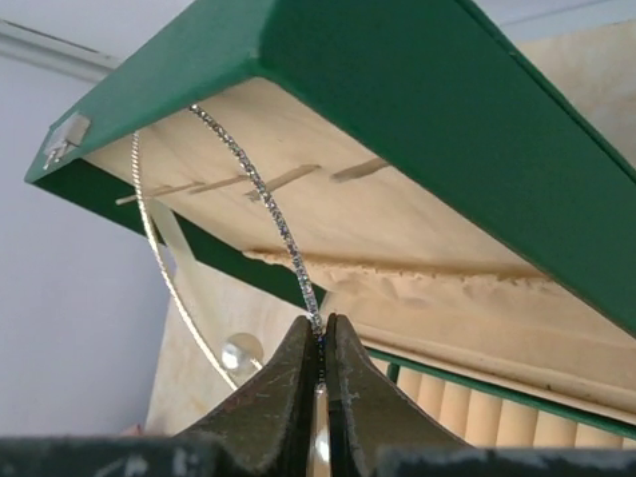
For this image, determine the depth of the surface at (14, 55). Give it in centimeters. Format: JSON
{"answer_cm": 64.4}

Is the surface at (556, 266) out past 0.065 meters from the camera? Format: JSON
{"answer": true}

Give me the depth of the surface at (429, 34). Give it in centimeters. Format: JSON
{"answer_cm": 8.2}

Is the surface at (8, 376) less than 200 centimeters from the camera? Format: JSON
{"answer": true}

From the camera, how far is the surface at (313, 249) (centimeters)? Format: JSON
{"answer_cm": 26.2}

